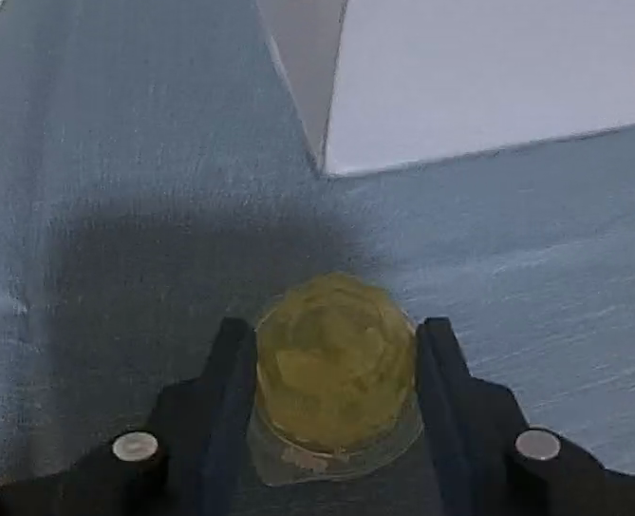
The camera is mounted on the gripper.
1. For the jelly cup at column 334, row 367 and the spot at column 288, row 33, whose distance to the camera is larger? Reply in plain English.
Of the jelly cup at column 334, row 367 and the spot at column 288, row 33, the more distant from the viewpoint is the spot at column 288, row 33.
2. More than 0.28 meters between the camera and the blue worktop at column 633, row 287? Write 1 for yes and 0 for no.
0
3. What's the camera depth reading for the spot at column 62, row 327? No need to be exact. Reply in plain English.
The distance from the camera to the spot at column 62, row 327 is 0.15 meters.
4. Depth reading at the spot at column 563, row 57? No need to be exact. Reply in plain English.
The spot at column 563, row 57 is at a depth of 0.16 meters.
